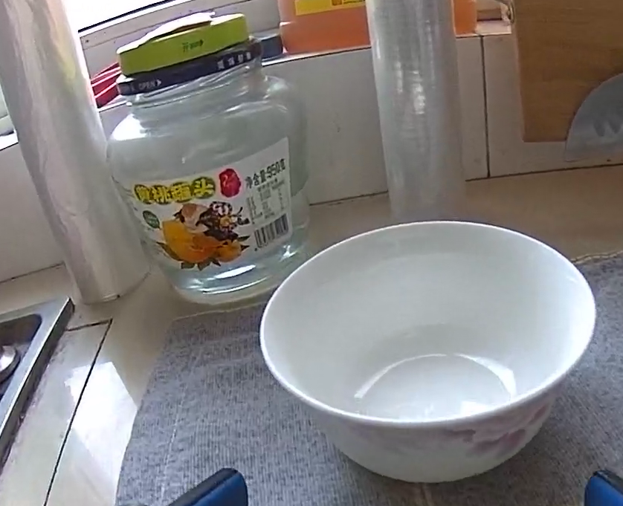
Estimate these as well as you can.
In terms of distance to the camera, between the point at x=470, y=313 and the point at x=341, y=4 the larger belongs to the point at x=341, y=4.
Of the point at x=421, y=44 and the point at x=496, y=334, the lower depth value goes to the point at x=496, y=334.
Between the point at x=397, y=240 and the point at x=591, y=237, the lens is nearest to the point at x=397, y=240.
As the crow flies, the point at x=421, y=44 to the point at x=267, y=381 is 0.188 metres.
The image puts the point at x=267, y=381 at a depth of 0.244 metres.
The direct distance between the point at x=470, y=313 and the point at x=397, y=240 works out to 0.042 metres.
